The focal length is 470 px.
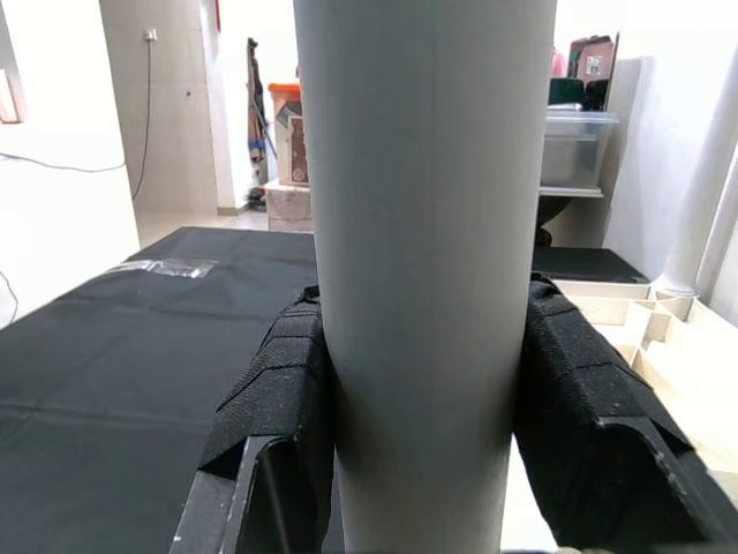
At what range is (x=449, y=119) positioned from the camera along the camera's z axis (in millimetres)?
57

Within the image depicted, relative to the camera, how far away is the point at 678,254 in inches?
23.72

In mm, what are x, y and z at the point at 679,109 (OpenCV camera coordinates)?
(473, -245, 702)

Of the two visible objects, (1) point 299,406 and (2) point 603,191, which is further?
(2) point 603,191

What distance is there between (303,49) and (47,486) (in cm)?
38.4

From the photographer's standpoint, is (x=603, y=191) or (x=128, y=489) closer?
(x=128, y=489)

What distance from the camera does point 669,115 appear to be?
0.729 m

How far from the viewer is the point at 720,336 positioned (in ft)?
1.670

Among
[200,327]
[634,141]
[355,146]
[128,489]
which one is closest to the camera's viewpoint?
[355,146]

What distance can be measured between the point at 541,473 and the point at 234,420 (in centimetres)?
4.8

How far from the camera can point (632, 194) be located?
2.695ft

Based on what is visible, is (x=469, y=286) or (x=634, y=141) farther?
(x=634, y=141)

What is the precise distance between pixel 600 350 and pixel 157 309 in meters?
0.600

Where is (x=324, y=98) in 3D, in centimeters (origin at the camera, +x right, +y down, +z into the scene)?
(-0.6, -2.3, 6.2)

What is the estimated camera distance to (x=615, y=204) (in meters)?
0.877

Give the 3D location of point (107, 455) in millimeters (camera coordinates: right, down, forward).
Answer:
(-197, 140, 355)

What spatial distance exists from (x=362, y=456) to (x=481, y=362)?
0.027 metres

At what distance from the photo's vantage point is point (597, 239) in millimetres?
932

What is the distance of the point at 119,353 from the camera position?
490 millimetres

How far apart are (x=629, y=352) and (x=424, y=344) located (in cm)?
47.4

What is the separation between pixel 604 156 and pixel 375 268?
3.271 ft

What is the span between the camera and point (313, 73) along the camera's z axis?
0.062m

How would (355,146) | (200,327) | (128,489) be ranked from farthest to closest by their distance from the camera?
(200,327) > (128,489) > (355,146)
